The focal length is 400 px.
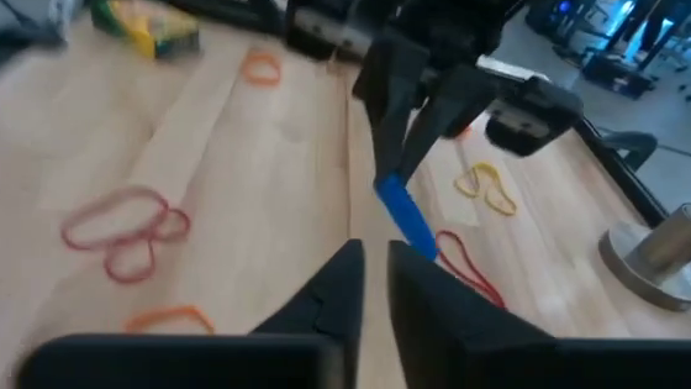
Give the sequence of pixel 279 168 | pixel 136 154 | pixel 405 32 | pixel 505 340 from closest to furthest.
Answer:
pixel 505 340
pixel 405 32
pixel 136 154
pixel 279 168

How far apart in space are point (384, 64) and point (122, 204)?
21.6 cm

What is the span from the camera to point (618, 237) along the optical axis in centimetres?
41.9

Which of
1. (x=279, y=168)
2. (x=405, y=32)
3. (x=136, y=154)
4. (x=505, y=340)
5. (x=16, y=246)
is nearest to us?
(x=505, y=340)

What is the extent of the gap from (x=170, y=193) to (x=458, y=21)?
24.3cm

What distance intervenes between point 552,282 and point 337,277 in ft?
1.15

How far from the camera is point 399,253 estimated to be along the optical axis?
3.75 inches

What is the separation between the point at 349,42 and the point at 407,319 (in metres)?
0.20

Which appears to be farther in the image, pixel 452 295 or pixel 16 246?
pixel 16 246

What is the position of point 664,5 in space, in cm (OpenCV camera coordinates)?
(274.1, -162.2, 337.4)

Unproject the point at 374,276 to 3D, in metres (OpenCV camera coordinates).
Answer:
(0.023, 0.064, 0.314)

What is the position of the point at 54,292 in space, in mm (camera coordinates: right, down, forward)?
(-174, 58, 236)

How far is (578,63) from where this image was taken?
3.75 meters

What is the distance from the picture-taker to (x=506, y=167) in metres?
0.49

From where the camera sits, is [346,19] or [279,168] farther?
[279,168]

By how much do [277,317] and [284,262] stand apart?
239 mm

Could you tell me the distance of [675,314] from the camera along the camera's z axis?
0.38 metres

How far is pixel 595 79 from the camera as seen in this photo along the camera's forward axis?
3.59 m

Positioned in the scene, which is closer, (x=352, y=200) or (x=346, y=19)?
(x=346, y=19)

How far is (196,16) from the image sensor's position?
55.1 centimetres

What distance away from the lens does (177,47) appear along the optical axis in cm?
46.3

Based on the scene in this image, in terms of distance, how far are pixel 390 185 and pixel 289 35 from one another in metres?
0.12

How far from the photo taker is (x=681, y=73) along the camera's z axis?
4.02 meters
